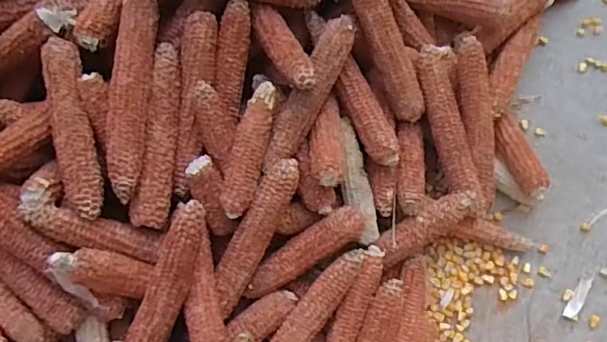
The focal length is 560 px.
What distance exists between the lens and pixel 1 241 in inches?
17.64

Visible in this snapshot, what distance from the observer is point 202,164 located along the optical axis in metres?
0.494

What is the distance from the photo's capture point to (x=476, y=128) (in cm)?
56.1

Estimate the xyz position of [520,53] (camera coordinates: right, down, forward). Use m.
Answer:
(0.240, -0.130, 0.617)

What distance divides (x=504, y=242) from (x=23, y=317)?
458 millimetres

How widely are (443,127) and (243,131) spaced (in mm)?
200

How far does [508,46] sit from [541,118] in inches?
3.54

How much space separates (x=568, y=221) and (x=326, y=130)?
28.9 cm

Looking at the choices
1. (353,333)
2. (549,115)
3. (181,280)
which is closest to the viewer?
(181,280)

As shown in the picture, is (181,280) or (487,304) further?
(487,304)

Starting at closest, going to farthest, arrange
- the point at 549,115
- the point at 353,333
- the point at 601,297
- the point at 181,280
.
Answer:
1. the point at 181,280
2. the point at 353,333
3. the point at 601,297
4. the point at 549,115

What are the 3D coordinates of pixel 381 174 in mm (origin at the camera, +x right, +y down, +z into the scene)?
(77, 4, 549)

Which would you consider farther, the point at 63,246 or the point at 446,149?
the point at 446,149

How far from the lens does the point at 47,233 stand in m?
0.453

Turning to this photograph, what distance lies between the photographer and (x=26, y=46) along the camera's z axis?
525 mm

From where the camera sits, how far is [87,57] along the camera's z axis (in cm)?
51.3

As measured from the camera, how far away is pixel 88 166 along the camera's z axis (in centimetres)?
46.9

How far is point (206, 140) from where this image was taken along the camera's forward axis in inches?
19.56

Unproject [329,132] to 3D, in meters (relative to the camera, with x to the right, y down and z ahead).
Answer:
(0.024, -0.035, 0.512)

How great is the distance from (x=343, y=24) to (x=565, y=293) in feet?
1.161

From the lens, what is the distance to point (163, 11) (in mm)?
513

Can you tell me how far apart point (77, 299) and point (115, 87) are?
184mm
